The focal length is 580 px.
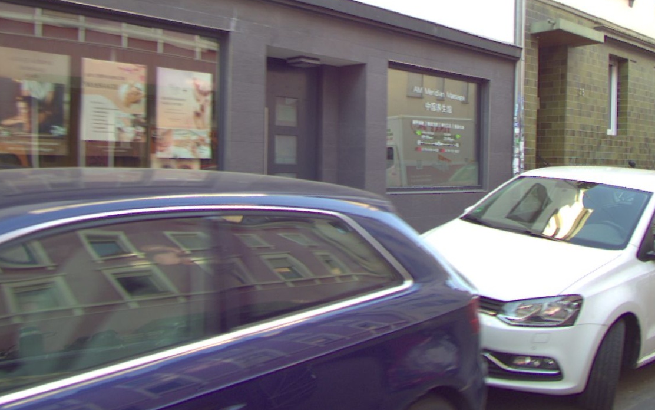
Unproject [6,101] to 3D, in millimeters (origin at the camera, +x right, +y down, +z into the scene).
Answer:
(-2628, -808, 4659)

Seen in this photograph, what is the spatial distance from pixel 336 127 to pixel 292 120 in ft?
2.14

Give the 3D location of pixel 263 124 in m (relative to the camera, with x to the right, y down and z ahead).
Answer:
(-0.68, -0.83, 6.18)

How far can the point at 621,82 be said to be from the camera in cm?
1251

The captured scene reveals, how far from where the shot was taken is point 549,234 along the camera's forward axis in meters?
4.21

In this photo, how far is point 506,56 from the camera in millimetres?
9167

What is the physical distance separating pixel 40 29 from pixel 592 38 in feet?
30.0

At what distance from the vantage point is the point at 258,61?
6070 mm

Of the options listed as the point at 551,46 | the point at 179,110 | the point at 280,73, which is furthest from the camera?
the point at 551,46

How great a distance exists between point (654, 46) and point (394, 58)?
8218 mm

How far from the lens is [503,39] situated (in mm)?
8797

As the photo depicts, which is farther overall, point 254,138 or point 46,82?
point 254,138

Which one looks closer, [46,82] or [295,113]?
[46,82]

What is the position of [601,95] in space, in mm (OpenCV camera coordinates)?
(5297, -2047, 11390)

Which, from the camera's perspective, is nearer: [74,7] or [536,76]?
[74,7]

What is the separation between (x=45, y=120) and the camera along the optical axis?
15.9 feet

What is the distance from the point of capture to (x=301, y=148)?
7348 millimetres

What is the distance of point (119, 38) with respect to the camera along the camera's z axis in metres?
5.40

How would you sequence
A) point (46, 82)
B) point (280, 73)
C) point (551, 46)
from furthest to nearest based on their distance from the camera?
point (551, 46)
point (280, 73)
point (46, 82)

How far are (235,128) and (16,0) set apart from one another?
7.38ft

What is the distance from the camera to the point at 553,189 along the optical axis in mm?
4757

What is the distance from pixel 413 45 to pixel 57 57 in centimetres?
454

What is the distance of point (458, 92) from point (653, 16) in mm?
7267
